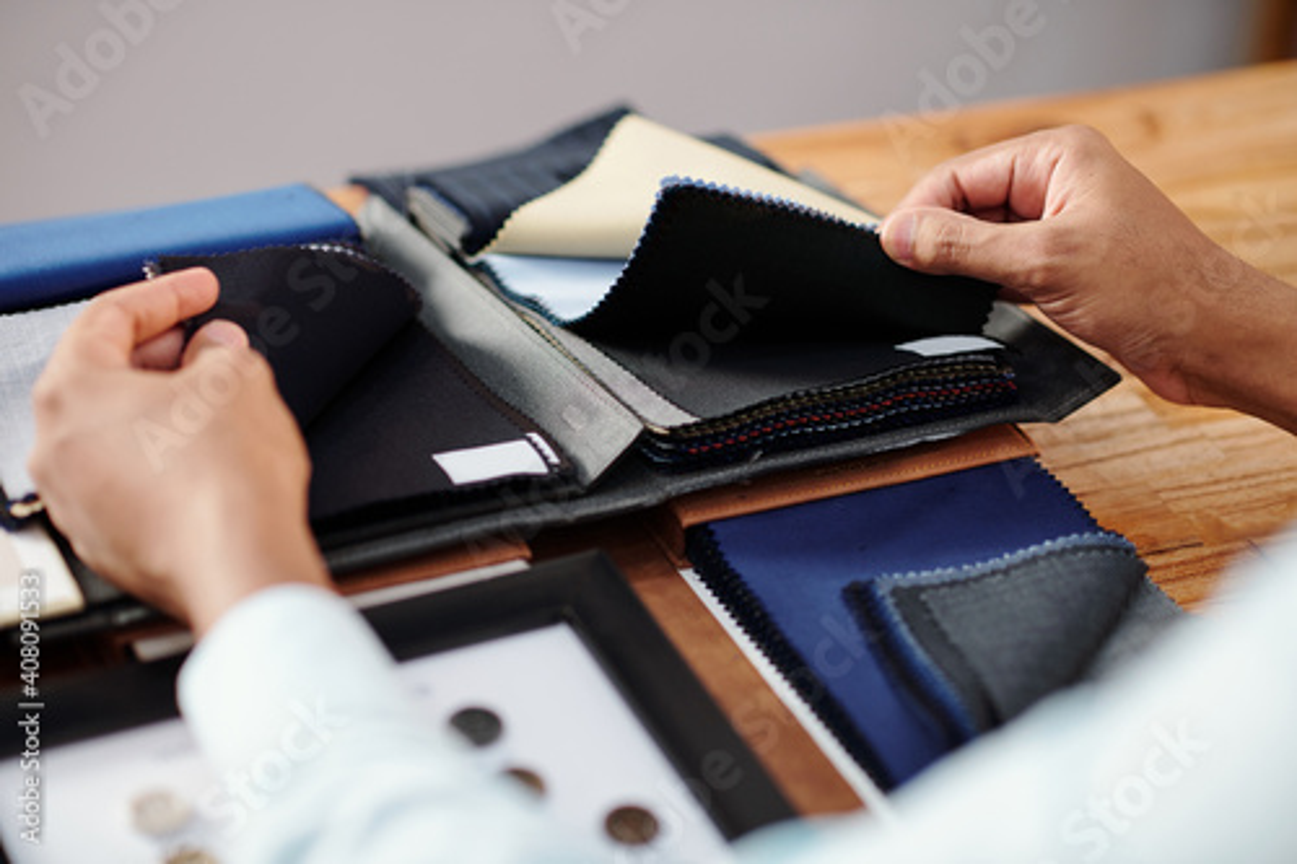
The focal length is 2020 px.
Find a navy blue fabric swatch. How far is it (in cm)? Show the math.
Location: (865, 548)
Endpoints: (771, 657), (1041, 470)
Size in the image = √((1041 − 771)² + (657 − 470)²) = 328 px
Actual size ≈ 13.3 cm
Distance from the camera = focal length × actual size ÷ size in the image = 2020 × 13.3 ÷ 328 = 81.9 cm
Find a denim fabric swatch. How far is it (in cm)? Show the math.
Location: (520, 175)
Endpoints: (354, 180), (763, 154)
Size in the image = √((763 − 354)² + (180 − 154)²) = 410 px
Actual size ≈ 21.9 cm
Distance from the camera = focal length × actual size ÷ size in the image = 2020 × 21.9 ÷ 410 = 107.9 cm
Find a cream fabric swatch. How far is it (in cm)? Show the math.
Location: (634, 193)
Endpoints: (483, 250), (867, 214)
Size in the image = √((867 − 483)² + (250 − 214)²) = 386 px
Actual size ≈ 19.3 cm
Distance from the camera = focal length × actual size ÷ size in the image = 2020 × 19.3 ÷ 386 = 101.0 cm
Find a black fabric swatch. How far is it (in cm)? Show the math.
Location: (774, 281)
Endpoints: (629, 271), (992, 297)
Size in the image = √((992 − 629)² + (297 − 271)²) = 364 px
Actual size ≈ 16.4 cm
Distance from the camera = focal length × actual size ÷ size in the image = 2020 × 16.4 ÷ 364 = 91.0 cm
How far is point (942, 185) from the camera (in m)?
0.997
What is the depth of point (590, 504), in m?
0.826
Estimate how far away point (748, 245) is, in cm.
89.2
